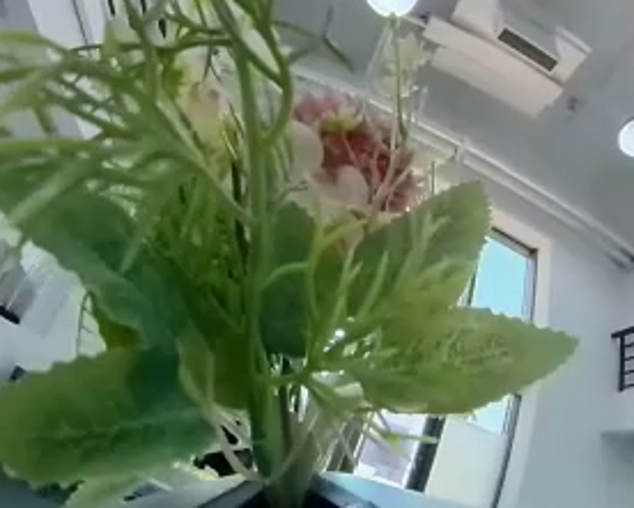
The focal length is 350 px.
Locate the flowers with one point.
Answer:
(246, 235)

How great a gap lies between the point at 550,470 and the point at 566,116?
422.2cm

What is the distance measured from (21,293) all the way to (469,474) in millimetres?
4516

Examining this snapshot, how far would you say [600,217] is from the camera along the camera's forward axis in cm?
453.8

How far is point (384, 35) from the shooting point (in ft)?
12.496

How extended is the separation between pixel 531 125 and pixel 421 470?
4415 mm

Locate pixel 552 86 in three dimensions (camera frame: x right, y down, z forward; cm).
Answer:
(257.4, -190.2, 338.1)

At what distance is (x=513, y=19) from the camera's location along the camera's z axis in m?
2.890

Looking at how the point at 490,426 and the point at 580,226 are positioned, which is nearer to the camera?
the point at 490,426

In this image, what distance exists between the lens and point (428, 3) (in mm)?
3464

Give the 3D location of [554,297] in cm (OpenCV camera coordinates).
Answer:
(295.8, 45.6, 389.7)

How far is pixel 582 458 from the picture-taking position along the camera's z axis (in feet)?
9.857

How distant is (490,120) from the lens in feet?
14.466

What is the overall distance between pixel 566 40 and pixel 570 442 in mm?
4230

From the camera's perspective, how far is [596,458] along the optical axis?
119.28 inches

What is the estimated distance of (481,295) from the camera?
400.2 cm
